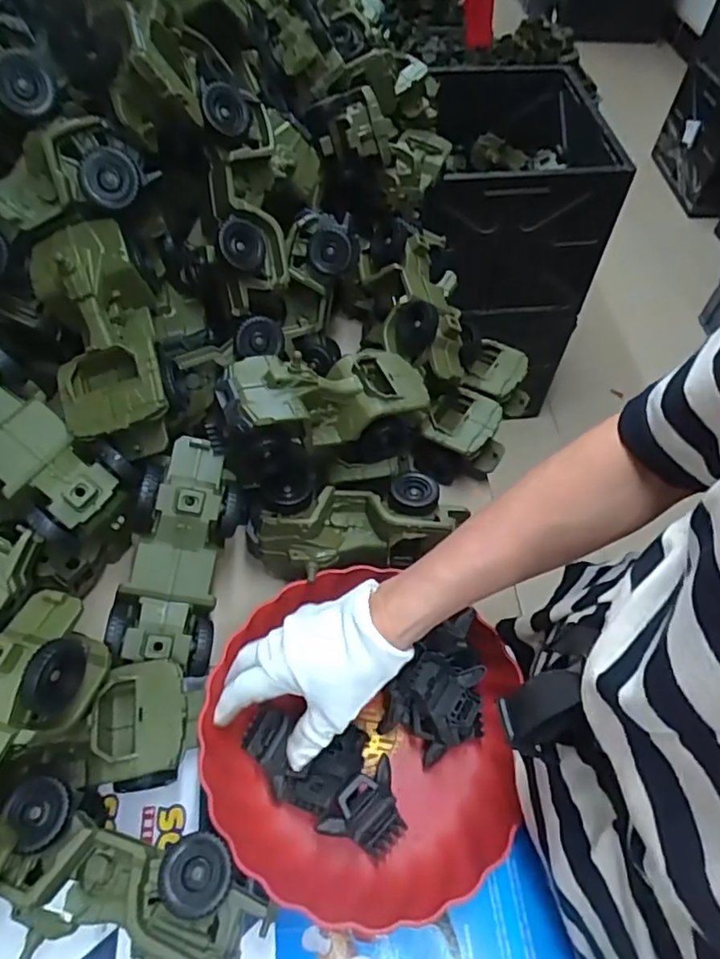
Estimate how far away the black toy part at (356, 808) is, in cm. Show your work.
Endpoints: (387, 756), (321, 833)
Actual span ≈ 7.3 cm
Span in the image = √((387 - 321)² + (833 - 756)²) = 101 px
Focal length ≈ 600 px
Depth = focal length · actual span / span in the image = 600 · 7.3 / 101 = 43.4 cm
